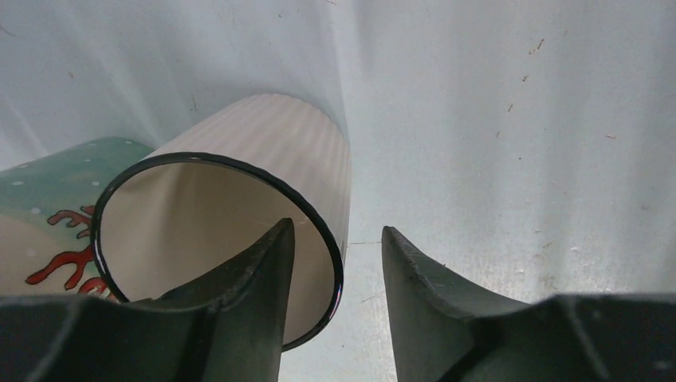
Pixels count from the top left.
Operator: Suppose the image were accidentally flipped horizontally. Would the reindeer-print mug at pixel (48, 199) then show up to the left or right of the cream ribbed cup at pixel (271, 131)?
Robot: Right
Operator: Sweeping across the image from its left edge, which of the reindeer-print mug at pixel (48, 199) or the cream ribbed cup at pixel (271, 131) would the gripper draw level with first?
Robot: The reindeer-print mug
